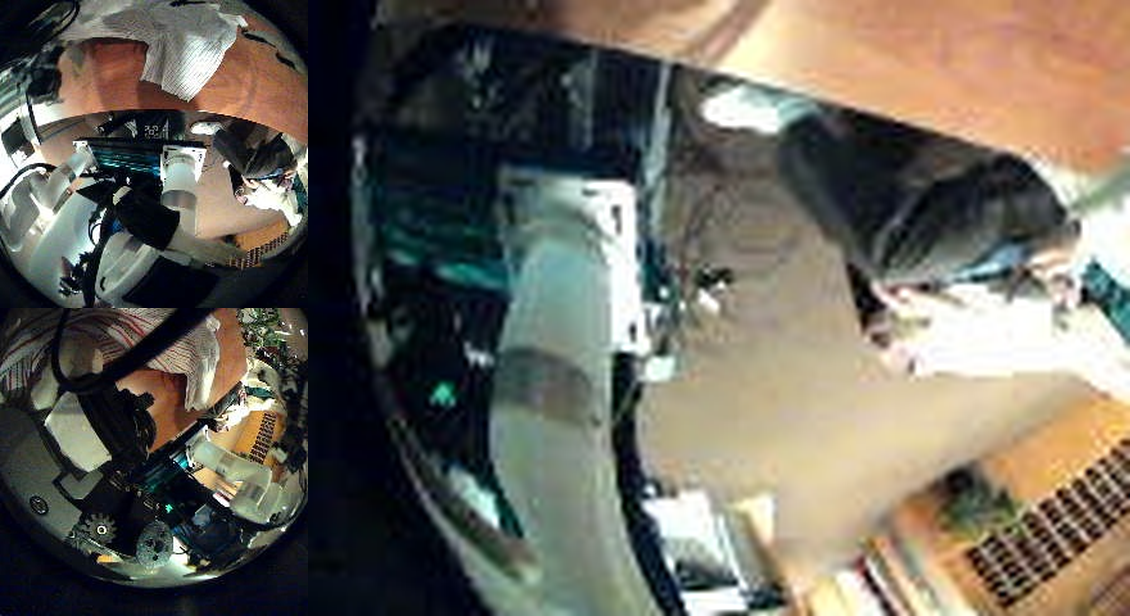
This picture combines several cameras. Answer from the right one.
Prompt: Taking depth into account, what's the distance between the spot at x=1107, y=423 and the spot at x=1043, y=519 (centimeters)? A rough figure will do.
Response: They're about 159 centimeters apart.

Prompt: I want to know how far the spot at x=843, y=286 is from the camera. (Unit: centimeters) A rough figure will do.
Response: Looks like 142 centimeters.

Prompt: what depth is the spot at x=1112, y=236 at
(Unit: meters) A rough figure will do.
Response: The depth is 0.40 meters.

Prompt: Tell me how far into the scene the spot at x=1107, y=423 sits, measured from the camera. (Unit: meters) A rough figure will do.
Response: About 3.00 meters from the camera.

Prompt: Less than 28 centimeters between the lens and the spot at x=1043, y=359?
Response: no

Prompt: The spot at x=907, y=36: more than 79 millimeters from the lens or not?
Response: yes

